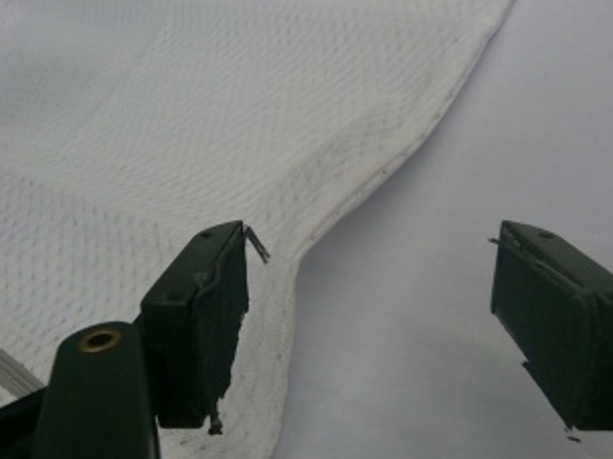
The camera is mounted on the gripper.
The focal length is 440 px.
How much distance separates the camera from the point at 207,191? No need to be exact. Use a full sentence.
From the viewpoint of this photo, the point at 207,191 is 0.21 metres away.

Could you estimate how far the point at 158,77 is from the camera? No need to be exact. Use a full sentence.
From the lens, the point at 158,77 is about 0.26 metres away.

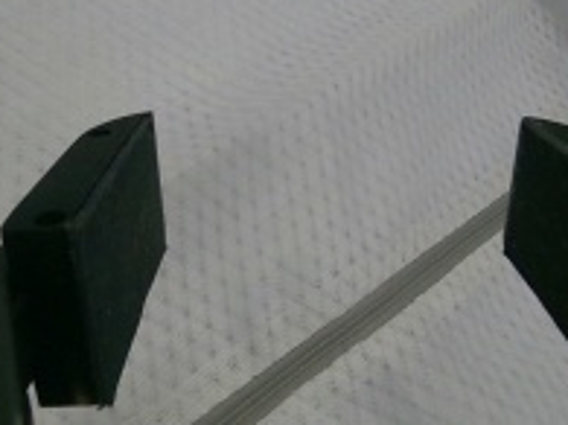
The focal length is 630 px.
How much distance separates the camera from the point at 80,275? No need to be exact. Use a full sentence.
From the viewpoint of this photo, the point at 80,275 is 0.08 metres away.

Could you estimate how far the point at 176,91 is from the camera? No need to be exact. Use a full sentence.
From the lens, the point at 176,91 is about 0.21 metres away.

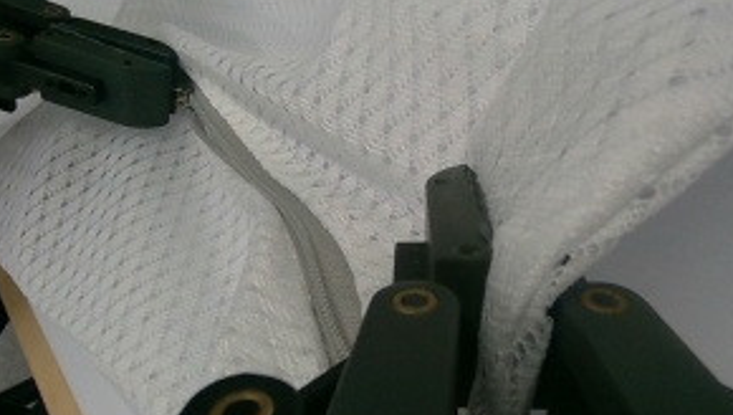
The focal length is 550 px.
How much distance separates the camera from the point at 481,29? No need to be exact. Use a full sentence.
From the viewpoint of this photo, the point at 481,29 is 0.16 metres away.

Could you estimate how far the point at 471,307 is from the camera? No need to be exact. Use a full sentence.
From the lens, the point at 471,307 is about 0.08 metres away.

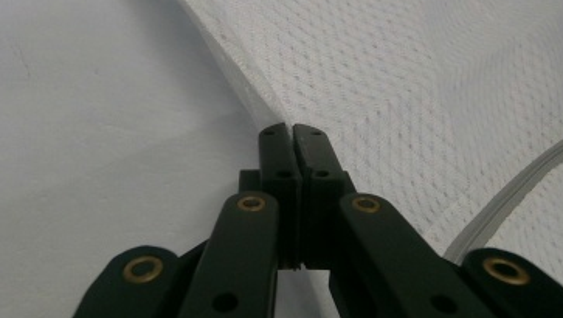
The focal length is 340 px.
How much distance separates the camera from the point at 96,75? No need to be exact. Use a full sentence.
From the viewpoint of this photo, the point at 96,75 is 0.11 metres away.

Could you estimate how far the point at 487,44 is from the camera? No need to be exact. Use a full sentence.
From the lens, the point at 487,44 is about 0.22 metres away.

